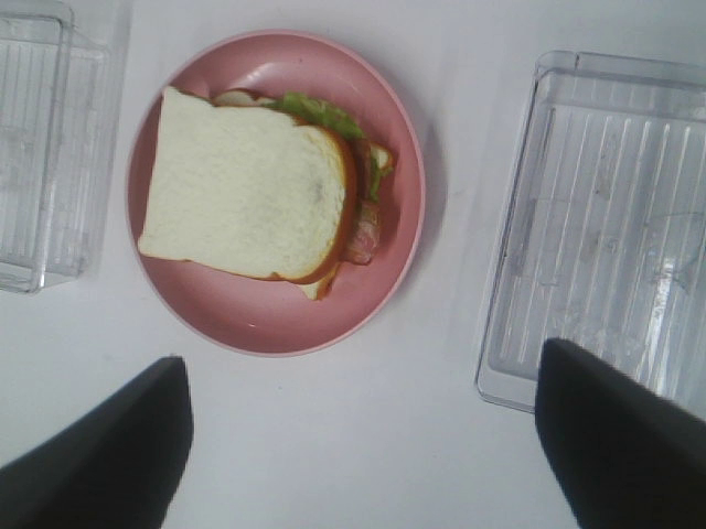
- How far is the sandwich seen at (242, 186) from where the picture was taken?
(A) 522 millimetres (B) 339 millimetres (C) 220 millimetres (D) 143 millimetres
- B
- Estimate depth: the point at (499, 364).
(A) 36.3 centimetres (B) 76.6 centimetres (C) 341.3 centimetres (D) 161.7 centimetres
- A
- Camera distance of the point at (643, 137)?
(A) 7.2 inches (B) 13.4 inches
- B
